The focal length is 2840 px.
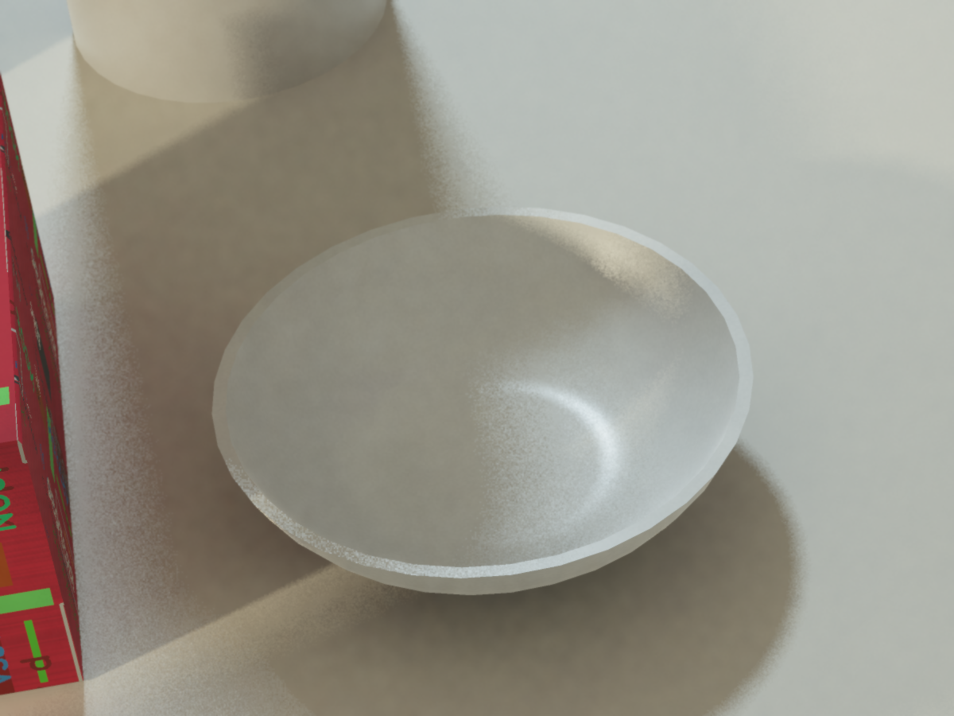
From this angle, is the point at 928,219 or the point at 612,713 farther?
the point at 928,219

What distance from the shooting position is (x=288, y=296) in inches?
25.68

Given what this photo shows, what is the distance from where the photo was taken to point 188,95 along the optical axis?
75.7 cm

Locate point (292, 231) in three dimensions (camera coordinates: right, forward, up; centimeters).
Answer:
(-4.6, 71.5, 3.2)

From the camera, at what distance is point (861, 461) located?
0.640 meters

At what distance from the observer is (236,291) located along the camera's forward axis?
700mm

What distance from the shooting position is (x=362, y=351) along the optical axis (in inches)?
26.08

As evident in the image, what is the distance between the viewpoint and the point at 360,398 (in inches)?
25.90

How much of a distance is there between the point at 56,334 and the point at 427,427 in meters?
0.100

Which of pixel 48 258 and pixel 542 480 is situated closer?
pixel 542 480

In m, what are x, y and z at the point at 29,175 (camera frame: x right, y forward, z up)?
(-0.117, 0.741, 0.048)

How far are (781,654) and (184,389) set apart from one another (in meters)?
0.163

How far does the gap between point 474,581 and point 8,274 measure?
0.387ft

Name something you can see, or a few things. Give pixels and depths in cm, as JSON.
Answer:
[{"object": "bowl", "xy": [482, 398], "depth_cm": 65.9}]

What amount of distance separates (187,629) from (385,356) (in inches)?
3.39

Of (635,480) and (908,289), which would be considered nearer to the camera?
(635,480)

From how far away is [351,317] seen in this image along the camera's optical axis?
663 mm

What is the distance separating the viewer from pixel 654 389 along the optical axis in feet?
2.125
